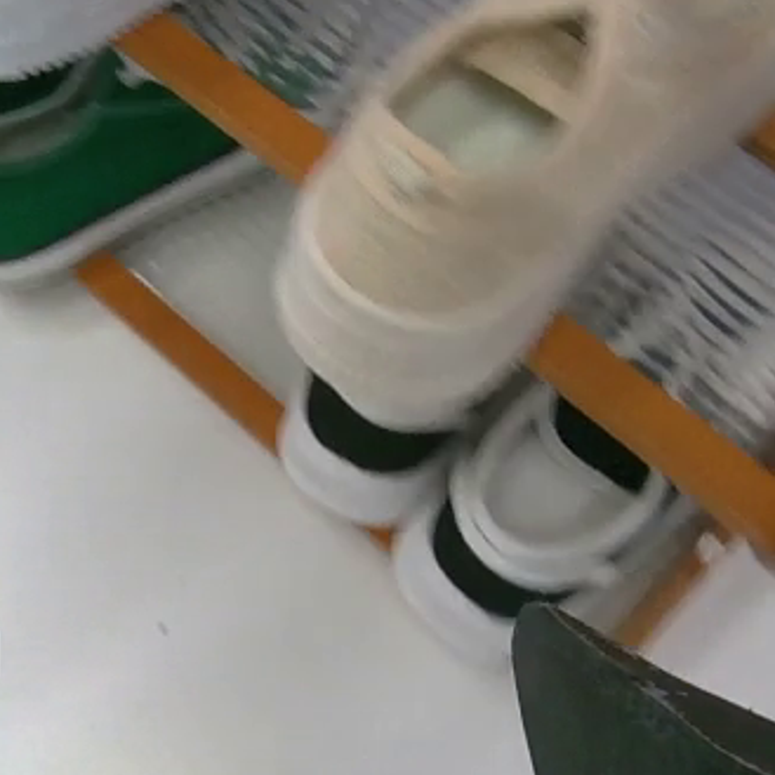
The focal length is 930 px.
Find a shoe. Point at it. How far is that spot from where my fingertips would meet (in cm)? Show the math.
Where the fingertips would meet: at (252, 627), depth: about 14.9 cm
Shoe: at (601, 69), depth: about 23.5 cm
Ahead = object depth - fingertip depth = 23.5 - 14.9 = 8.6 cm
Right of the fingertips: about 8.8 cm
Down from the fingertips: about -13.1 cm
Straight-line distance = sqrt(ahead^2 + right^2 + down^2) = sqrt(8.6^2 + 8.8^2 + (-13.1)^2) = 18.0 cm
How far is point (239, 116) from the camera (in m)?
0.334
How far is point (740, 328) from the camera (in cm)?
37.3
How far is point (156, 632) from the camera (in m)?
0.427
